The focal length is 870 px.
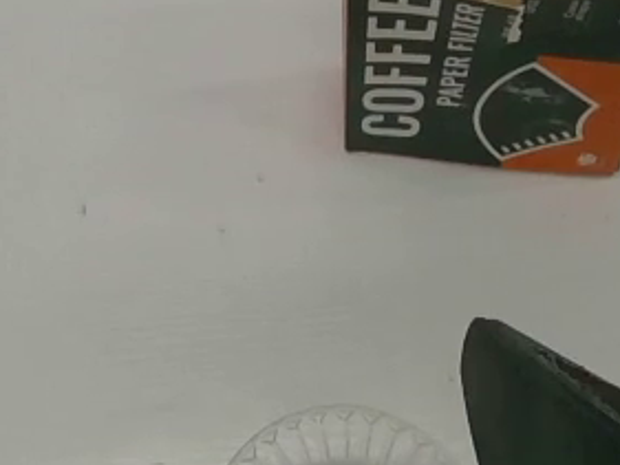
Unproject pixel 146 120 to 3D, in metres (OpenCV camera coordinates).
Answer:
(-0.086, -0.059, 0.450)

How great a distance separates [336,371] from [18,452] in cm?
14.8

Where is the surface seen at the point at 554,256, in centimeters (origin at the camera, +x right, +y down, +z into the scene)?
(11.4, 1.1, 41.6)

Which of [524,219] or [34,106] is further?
[34,106]

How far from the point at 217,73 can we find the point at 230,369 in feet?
0.532

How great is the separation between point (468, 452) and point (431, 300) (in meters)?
0.071

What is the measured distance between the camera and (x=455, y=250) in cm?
41.8

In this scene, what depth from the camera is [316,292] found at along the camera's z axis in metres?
0.410

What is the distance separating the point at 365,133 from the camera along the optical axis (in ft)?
1.378

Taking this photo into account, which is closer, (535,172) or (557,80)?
(557,80)

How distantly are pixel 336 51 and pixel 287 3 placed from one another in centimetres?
4.2

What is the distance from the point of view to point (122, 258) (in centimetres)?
41.7

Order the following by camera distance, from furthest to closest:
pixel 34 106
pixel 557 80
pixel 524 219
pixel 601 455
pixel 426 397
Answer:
pixel 34 106 → pixel 524 219 → pixel 426 397 → pixel 557 80 → pixel 601 455

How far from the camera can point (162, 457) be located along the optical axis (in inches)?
14.91

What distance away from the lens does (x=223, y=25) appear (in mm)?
474

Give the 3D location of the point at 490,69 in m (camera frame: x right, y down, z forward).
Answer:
(0.074, -0.067, 0.363)

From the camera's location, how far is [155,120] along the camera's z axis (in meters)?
0.450

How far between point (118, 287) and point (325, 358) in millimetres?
105

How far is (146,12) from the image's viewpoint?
0.478 metres

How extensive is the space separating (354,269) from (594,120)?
126mm

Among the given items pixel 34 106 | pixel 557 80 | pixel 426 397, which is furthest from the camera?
pixel 34 106

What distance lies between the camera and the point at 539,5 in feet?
1.065
